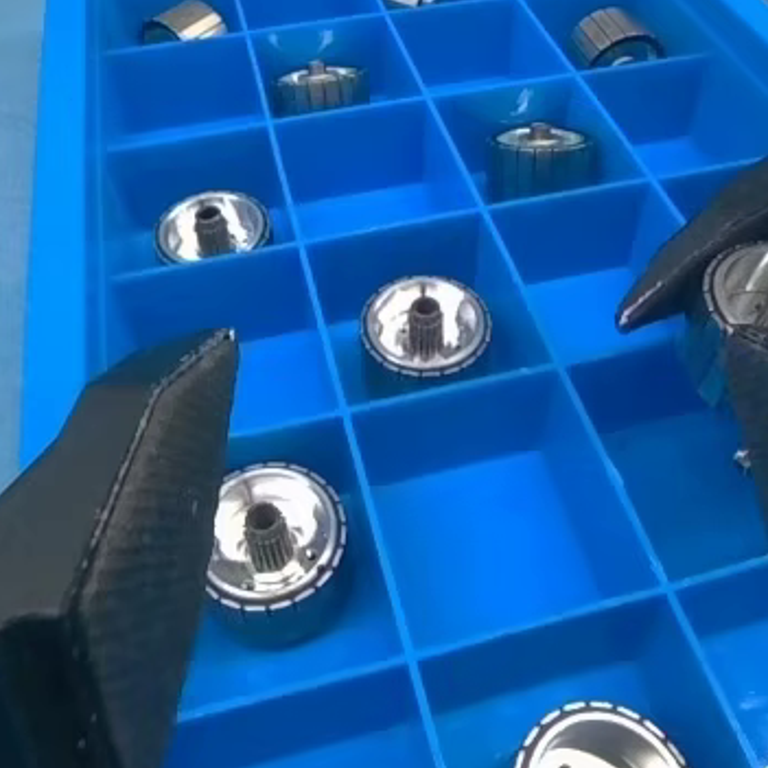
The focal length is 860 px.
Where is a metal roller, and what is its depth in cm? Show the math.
Position in the image: (541, 156)
Edge pixels: (488, 167), (594, 148)
Apparent size = √((594 − 488)² + (167 − 148)²) = 108 px
Actual size ≈ 3.3 cm
Depth = focal length × actual size ÷ apparent size = 860 × 3.3 ÷ 108 = 26.3 cm
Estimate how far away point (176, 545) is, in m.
0.079
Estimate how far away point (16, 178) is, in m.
0.319
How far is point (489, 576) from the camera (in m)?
0.197
